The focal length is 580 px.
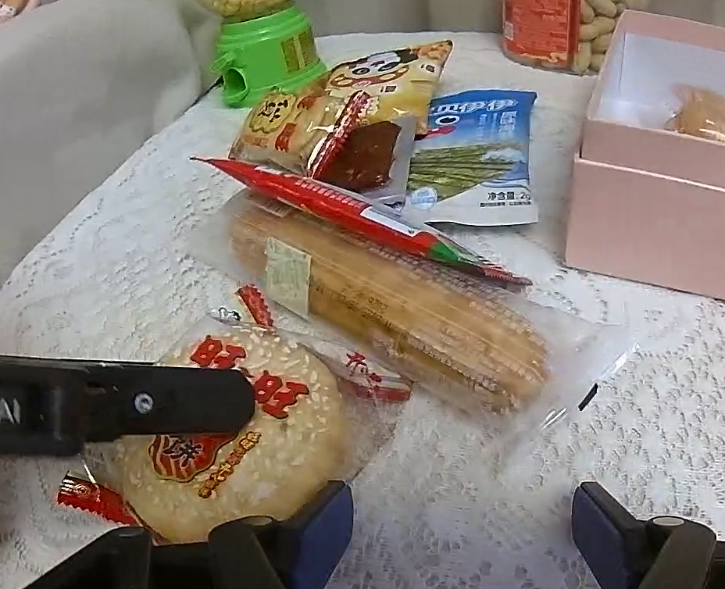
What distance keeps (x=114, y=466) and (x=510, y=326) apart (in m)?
0.136

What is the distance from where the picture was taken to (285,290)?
23.2 cm

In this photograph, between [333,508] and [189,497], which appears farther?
[189,497]

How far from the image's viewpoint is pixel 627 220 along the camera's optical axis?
21.0cm

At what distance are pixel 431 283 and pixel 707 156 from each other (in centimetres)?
11.0

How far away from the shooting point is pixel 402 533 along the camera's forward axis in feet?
0.525

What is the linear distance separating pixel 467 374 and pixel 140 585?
12.8 centimetres

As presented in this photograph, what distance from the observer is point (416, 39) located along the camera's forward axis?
1.670 feet

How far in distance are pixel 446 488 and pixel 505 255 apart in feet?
0.386

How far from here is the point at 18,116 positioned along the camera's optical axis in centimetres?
30.7

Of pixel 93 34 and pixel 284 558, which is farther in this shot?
pixel 93 34

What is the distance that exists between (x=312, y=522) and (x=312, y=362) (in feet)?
0.241

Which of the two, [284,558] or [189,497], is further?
[189,497]

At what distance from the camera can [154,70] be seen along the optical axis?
16.17 inches

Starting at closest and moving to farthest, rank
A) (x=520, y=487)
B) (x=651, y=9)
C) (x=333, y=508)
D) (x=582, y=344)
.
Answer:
(x=333, y=508)
(x=520, y=487)
(x=582, y=344)
(x=651, y=9)

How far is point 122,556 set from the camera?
7.8cm

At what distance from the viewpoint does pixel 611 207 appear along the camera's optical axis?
0.211 m

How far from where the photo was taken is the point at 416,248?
207 millimetres

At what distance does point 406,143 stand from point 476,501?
0.192 meters

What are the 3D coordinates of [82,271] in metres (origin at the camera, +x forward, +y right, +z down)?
(0.303, -0.157, -0.016)

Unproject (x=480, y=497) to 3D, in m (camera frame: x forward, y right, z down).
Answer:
(0.165, 0.034, 0.060)

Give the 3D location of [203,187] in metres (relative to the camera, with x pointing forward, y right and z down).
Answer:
(0.342, -0.096, -0.065)

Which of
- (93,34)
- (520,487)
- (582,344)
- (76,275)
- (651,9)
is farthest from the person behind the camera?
(651,9)
